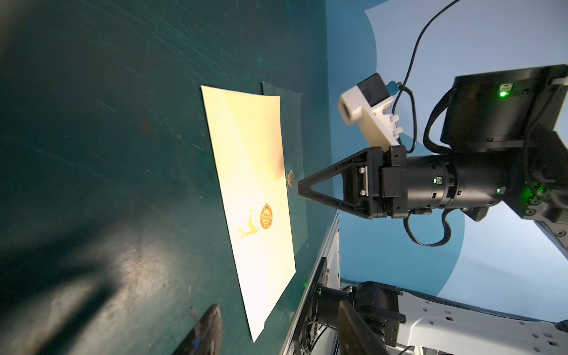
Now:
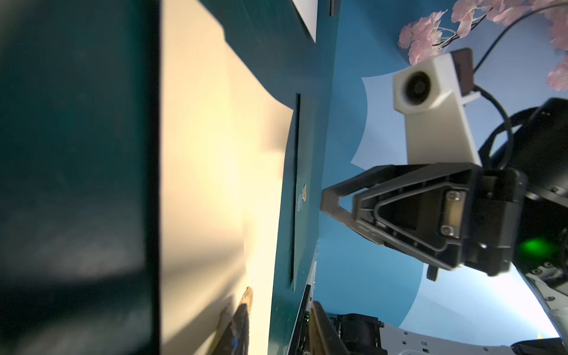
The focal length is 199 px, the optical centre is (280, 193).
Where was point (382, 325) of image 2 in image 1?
[400, 293]
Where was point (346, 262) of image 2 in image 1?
[370, 229]
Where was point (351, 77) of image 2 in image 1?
[350, 16]
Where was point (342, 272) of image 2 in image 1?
[367, 240]
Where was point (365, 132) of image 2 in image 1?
hidden
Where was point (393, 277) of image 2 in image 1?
[426, 241]
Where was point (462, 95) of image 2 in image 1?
moved
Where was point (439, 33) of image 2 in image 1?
out of view
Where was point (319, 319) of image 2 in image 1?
on the gripper
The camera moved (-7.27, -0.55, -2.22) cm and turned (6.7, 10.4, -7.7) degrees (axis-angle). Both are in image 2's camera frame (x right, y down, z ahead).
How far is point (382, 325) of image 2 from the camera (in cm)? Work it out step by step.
Same point in image 1: (400, 293)
Lens distortion: small, but non-square pixels can throw off triangulation
Depth: about 37.7 cm
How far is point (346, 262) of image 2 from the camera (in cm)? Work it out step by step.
Same point in image 1: (370, 229)
Lens distortion: small
Corrected for the turn = (370, 229) rotated by (-6.7, -10.4, 7.7) degrees = (325, 260)
Disparity in x = 325 - 346 = -21 px
Pixels from centre = 325 - 280 = 45 px
Depth = (focal length * move right - pixels from centre * move ahead) / disparity = (199 * (-7.27) - 45 * (-2.22)) / (-21) = (-1446.73 - (-99.9)) / (-21) = -1346.83 / (-21) = 64.1 cm
